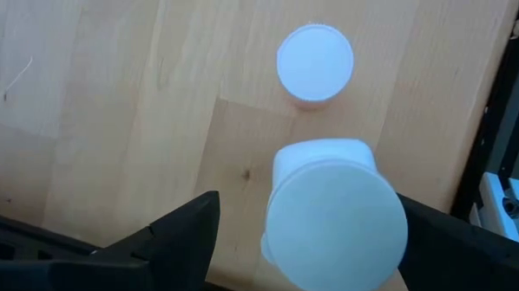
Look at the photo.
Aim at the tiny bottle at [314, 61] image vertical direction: up
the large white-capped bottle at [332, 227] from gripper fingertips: 36 millimetres
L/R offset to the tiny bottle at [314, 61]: right by 5 millimetres
